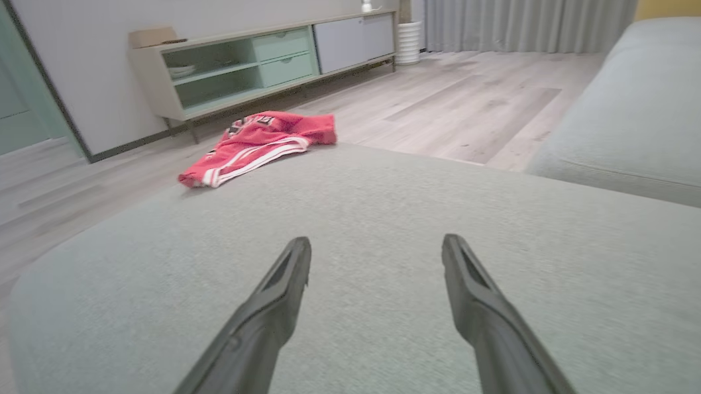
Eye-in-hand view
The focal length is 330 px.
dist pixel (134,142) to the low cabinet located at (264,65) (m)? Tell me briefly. Somewhere around 0.90 metres.
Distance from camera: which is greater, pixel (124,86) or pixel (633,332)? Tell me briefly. Pixel (124,86) is farther.
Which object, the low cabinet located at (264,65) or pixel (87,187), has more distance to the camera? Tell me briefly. The low cabinet located at (264,65) is the farther one.
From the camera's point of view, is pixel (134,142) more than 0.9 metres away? Yes
